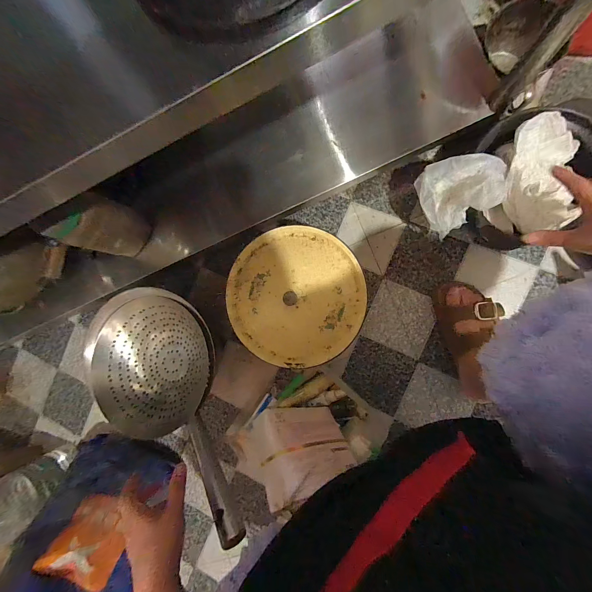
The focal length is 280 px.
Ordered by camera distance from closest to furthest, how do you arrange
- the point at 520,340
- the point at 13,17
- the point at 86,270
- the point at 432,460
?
the point at 432,460 → the point at 520,340 → the point at 13,17 → the point at 86,270

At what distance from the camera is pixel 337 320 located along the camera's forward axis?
0.52 meters

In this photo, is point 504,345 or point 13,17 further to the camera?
point 13,17

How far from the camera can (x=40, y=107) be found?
56.5 centimetres

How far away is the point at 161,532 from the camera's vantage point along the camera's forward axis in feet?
1.12

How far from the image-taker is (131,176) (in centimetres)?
58.1

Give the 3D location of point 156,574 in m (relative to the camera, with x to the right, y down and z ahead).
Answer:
(-0.158, 0.315, 0.318)

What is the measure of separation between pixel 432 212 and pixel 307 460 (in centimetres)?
48.0

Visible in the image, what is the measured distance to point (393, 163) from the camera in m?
0.62

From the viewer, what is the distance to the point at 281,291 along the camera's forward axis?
0.52 metres

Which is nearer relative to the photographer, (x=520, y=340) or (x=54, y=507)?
(x=520, y=340)

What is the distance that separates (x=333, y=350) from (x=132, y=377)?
449 millimetres

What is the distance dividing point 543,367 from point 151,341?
671 mm

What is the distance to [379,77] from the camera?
3.091 ft

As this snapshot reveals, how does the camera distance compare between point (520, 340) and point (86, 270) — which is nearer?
point (520, 340)

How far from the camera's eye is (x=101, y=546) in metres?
0.51

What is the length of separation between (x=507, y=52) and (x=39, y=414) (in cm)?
140.7

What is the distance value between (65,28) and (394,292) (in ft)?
2.96

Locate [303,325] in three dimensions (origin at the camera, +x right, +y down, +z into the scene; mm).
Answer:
(14, 55, 517)

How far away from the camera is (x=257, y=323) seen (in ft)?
1.77

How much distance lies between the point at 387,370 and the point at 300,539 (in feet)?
1.16

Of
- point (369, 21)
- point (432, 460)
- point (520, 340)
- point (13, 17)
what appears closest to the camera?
point (432, 460)

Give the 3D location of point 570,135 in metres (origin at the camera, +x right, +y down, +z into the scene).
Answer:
(0.465, -0.272, 0.476)
